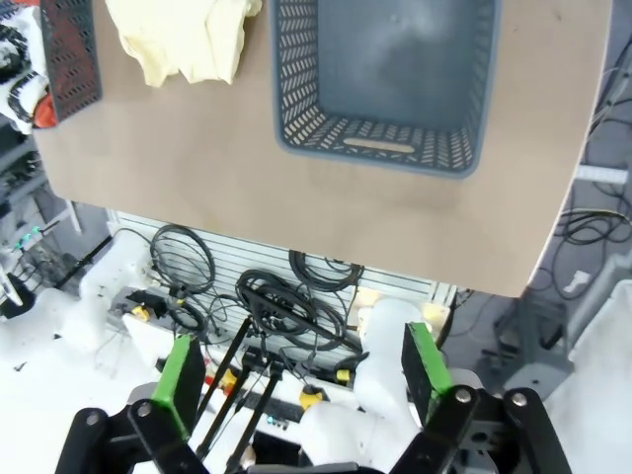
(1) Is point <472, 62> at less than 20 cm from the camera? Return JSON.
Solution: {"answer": false}
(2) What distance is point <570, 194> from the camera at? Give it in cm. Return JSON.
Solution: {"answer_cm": 121.4}
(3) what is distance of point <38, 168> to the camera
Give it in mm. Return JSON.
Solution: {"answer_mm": 1977}
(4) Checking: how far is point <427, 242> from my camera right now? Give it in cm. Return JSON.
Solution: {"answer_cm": 55.7}
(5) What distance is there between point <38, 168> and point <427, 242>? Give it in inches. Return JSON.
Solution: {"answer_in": 104.2}
